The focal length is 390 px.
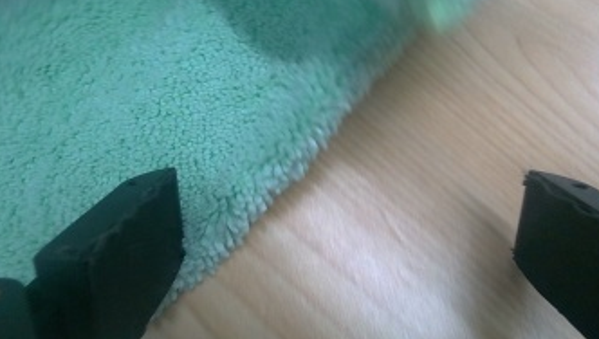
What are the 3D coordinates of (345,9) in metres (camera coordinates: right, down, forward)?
(0.014, -0.050, 0.121)

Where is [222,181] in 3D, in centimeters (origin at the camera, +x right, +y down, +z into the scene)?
(-1.8, 0.3, 9.4)

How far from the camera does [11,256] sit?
0.090 m

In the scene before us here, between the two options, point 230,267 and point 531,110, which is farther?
point 531,110

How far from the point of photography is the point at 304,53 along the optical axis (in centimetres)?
11.2

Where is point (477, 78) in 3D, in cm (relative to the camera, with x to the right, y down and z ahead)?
(5.8, -3.0, 12.4)

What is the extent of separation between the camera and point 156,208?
0.253ft

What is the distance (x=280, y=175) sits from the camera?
96mm

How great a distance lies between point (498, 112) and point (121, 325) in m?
0.114

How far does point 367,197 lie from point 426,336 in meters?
0.037

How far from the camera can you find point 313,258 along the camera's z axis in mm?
100

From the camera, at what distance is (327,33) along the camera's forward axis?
0.116m

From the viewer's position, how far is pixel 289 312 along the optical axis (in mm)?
95

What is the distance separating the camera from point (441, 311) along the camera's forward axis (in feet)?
0.309

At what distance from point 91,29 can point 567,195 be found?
0.130m

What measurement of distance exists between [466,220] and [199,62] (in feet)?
0.281

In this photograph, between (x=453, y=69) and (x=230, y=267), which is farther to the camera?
(x=453, y=69)

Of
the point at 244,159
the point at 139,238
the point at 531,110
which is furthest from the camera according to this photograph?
the point at 531,110

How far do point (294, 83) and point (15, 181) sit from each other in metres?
0.073

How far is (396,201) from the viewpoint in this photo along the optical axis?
4.20 inches

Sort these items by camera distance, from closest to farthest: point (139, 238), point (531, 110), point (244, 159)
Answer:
point (139, 238) < point (244, 159) < point (531, 110)

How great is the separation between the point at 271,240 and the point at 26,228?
0.057 meters
